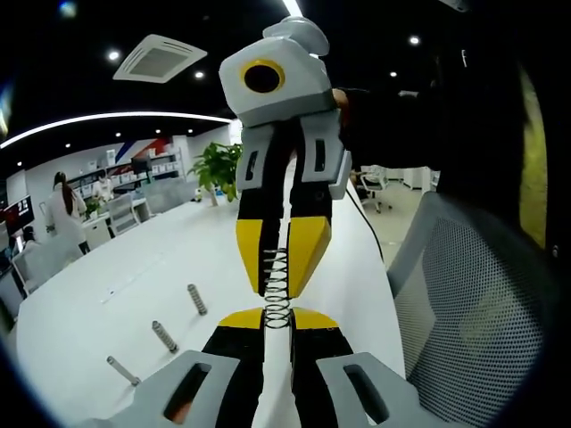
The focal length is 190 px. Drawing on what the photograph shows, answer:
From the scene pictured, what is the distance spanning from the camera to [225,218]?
0.767 m

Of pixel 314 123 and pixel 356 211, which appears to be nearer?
pixel 314 123

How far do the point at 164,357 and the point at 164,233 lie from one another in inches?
24.95

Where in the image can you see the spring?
[278, 283]

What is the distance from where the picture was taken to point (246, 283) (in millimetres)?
338

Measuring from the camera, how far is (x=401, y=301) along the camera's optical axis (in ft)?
0.822

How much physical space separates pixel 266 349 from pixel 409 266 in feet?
0.843

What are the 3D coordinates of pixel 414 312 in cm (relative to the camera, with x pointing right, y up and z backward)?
(19.8, -13.5, -20.7)

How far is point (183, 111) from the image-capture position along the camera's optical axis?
3.823 m

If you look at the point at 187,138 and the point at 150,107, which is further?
the point at 187,138

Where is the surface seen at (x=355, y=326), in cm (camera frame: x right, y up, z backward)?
(9.8, -13.8, -20.9)

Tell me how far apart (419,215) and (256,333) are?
0.299 metres

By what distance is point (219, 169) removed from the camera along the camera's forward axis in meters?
0.738

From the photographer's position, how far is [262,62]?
3.25 inches

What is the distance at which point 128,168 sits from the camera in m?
4.025

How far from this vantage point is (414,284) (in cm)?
23.6

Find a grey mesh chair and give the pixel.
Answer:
(464, 295)

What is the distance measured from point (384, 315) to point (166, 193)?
2308 mm

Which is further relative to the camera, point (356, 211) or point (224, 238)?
point (356, 211)
